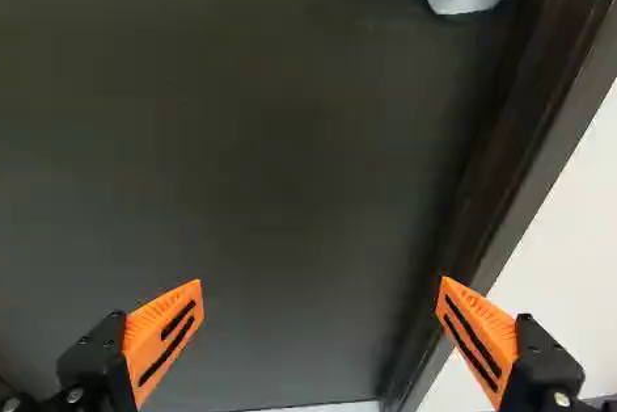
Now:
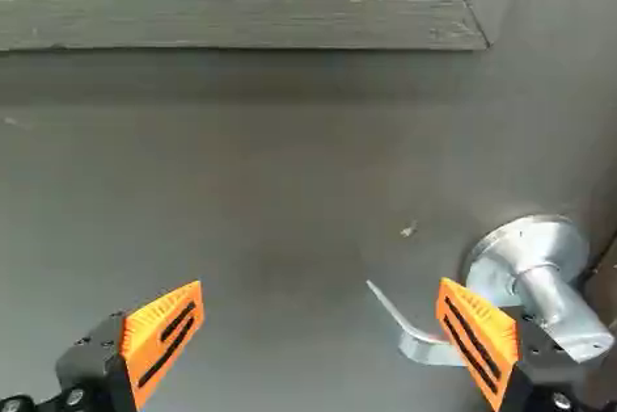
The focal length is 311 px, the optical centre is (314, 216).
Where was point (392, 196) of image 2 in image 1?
out of view
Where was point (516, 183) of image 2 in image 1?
out of view
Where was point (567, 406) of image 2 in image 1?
on the gripper
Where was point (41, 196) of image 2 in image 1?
out of view
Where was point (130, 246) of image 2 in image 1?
out of view
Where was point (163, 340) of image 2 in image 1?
on the gripper
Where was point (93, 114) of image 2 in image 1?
out of view
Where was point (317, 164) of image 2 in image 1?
out of view
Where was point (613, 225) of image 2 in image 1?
out of view
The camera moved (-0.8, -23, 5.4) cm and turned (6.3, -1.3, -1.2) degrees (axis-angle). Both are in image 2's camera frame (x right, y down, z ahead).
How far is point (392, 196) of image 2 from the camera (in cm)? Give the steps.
In image 1: out of view, so can't triangulate
Depth by eye ≈ 20.2 cm
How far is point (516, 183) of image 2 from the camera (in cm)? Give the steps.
In image 1: out of view, so can't triangulate
Depth by eye ≈ 19.9 cm
